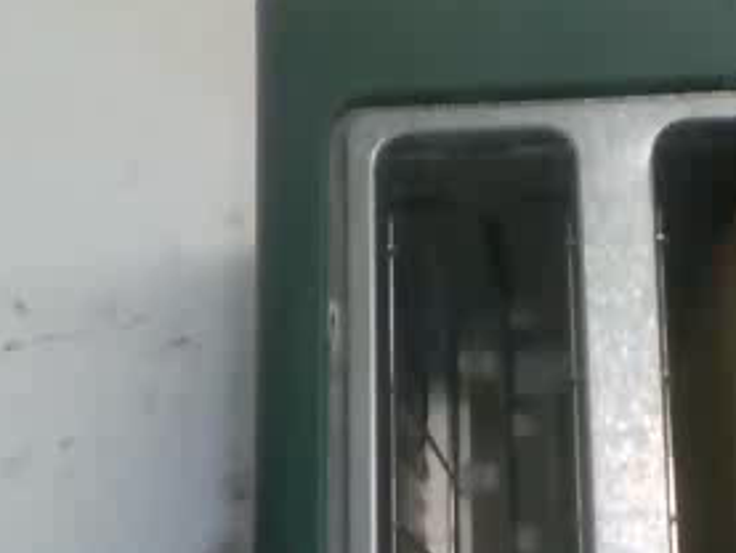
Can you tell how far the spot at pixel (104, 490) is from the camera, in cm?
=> 43.7
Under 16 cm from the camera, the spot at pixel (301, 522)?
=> no
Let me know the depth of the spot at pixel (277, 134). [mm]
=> 291
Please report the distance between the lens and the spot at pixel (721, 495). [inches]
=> 11.5
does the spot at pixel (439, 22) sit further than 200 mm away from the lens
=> yes
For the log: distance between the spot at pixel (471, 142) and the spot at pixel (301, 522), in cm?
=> 7.4
